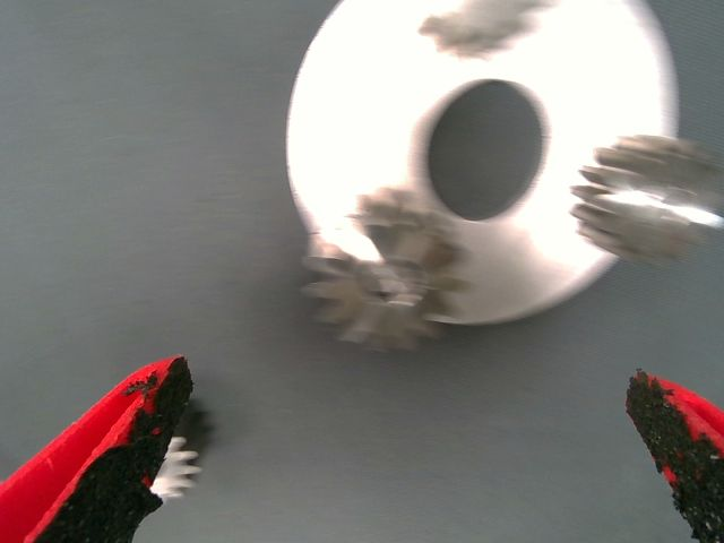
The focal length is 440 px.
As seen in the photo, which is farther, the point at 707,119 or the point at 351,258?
the point at 707,119

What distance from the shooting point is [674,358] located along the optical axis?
0.689 ft

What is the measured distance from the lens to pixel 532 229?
0.576ft

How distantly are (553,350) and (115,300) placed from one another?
0.19m

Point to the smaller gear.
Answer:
(174, 468)

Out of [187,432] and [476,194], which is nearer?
[476,194]

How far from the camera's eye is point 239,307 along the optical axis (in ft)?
0.60

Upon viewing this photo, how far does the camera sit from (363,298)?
143 mm

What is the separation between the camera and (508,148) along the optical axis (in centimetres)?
16.8

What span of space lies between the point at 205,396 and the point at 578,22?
0.687 ft

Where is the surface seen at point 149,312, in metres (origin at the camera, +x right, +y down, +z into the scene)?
(-0.091, 0.015, 0.182)

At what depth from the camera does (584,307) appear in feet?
0.64

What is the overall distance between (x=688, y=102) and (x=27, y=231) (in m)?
0.26

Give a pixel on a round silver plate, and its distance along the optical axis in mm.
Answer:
(372,114), 156 mm

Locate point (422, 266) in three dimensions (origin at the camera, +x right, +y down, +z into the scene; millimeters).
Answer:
(17, -4, 143)

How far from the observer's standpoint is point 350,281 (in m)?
0.14

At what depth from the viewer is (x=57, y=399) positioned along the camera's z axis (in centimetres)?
19.3

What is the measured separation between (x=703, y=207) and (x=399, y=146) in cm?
10.8

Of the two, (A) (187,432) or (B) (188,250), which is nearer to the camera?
(B) (188,250)
